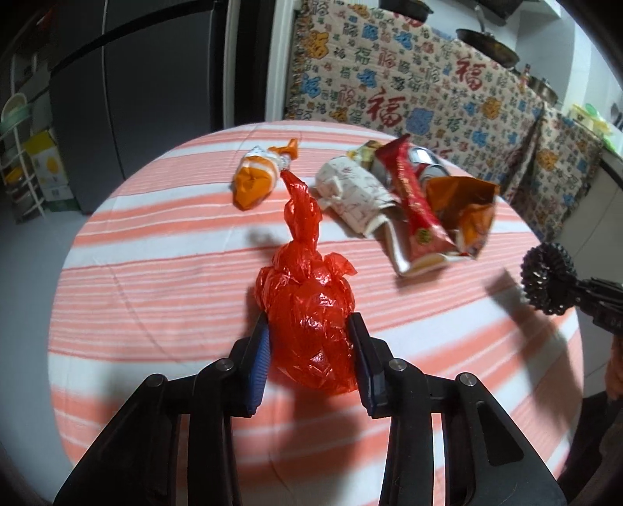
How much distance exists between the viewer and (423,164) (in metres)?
0.25

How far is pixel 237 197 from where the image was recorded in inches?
8.36

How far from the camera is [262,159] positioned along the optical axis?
0.21 m

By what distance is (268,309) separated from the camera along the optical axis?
4.56 inches

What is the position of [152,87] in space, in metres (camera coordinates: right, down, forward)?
(-0.460, -0.499, 0.454)

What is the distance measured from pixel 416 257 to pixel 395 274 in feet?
0.07

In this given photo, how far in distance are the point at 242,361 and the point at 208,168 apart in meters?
0.26

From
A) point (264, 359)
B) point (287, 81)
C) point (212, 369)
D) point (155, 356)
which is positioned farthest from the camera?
point (287, 81)

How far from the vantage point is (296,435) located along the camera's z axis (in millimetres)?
106

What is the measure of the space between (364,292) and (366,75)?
65.6cm

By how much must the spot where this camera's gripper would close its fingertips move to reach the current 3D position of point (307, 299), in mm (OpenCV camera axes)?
(-1, -15, -19)

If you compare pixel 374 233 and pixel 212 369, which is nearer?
pixel 212 369

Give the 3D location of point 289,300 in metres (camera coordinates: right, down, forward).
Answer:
(-0.009, 0.020, 0.111)

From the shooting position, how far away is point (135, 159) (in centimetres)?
61.7

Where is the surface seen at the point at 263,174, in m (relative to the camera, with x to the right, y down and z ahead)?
(-0.042, -0.076, 0.207)

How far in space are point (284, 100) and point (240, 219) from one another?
0.57m

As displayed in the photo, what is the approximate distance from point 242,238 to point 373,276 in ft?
0.37

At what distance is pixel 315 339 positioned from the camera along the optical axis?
10.1 centimetres

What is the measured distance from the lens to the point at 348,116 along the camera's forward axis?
2.071 ft

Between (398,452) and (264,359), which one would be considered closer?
(398,452)

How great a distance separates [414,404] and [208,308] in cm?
13.7

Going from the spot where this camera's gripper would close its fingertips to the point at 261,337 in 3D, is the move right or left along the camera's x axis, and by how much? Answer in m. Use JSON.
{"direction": "left", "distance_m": 0.020}

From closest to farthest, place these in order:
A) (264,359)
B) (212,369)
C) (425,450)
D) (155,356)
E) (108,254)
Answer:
(425,450), (212,369), (264,359), (155,356), (108,254)

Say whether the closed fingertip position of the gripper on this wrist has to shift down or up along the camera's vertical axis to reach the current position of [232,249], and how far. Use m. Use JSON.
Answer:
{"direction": "up", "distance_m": 0.042}

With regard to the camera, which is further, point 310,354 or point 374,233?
point 374,233

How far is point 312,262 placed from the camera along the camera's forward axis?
0.13 meters

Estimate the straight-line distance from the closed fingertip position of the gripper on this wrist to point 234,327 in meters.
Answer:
0.05
